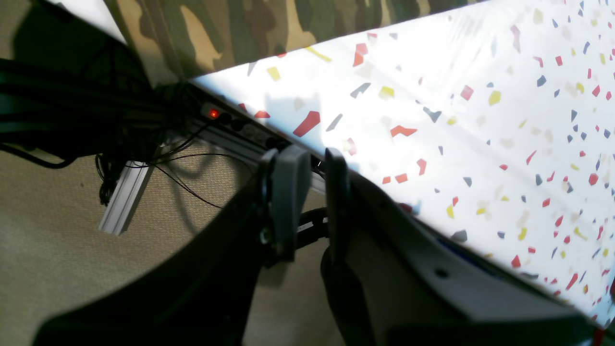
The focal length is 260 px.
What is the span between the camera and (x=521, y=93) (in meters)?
0.213

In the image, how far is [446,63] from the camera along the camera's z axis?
0.643ft

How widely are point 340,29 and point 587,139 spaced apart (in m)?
0.247

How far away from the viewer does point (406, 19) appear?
0.185 meters

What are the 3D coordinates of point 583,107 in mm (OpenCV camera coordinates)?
(242, -58, 228)

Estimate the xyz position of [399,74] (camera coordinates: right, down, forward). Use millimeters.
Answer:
(67, -72, 192)

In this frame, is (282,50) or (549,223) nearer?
(282,50)

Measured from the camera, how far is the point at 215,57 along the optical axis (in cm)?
16.8

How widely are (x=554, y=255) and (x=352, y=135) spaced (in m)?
0.237

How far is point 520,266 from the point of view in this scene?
243 millimetres

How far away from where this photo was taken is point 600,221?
0.255 meters

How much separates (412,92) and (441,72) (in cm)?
2.7

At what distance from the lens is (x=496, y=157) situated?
0.219m

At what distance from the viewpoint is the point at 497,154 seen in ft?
0.717

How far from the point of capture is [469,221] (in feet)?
0.733

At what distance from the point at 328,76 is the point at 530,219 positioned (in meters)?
0.223

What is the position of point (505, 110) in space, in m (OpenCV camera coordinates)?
(0.161, -0.051, 0.213)

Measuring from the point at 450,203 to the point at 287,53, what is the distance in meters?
0.173
